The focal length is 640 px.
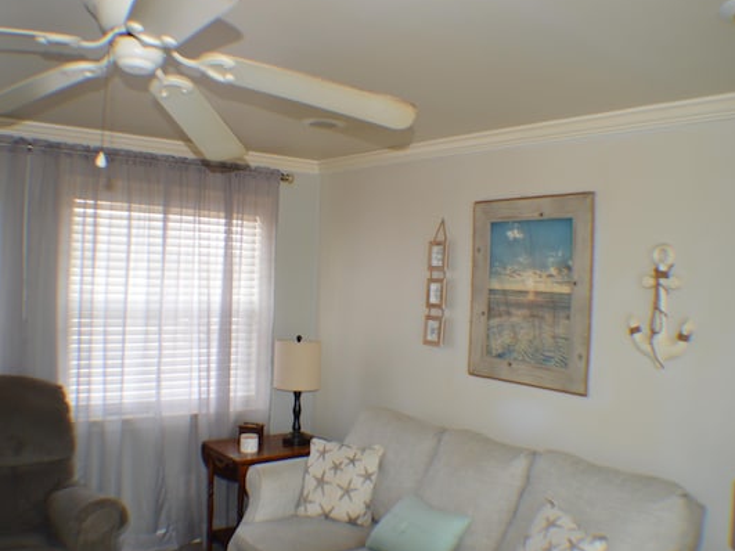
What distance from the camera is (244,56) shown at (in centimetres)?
237

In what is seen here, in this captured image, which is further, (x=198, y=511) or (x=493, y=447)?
(x=198, y=511)

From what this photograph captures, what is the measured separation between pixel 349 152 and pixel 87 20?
7.64ft

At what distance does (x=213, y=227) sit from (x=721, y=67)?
117 inches

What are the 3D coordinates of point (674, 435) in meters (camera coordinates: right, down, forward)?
(1.28, 0.67, 2.74)

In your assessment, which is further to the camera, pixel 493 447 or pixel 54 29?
pixel 493 447

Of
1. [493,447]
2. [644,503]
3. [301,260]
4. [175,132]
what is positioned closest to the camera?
[644,503]

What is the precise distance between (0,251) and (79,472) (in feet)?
4.49

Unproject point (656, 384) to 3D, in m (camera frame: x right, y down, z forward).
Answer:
(1.24, 0.47, 2.81)

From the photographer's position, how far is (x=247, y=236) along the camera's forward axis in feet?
14.2

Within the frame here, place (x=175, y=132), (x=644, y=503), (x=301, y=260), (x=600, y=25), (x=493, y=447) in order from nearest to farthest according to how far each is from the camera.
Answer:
(x=600, y=25) → (x=644, y=503) → (x=493, y=447) → (x=175, y=132) → (x=301, y=260)

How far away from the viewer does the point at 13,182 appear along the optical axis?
3525 millimetres

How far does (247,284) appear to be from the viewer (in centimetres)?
435

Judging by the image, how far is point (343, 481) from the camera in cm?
332

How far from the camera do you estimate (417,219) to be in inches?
155

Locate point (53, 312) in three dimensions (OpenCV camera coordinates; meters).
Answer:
(-1.80, 0.21, 3.61)

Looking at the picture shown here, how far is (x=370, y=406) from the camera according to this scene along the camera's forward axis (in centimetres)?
395

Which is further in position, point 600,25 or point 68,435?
point 68,435

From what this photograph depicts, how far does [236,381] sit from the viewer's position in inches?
170

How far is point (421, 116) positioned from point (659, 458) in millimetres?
1886

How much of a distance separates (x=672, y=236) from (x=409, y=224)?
1603 millimetres

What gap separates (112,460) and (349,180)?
236 centimetres

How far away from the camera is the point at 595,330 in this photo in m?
3.03
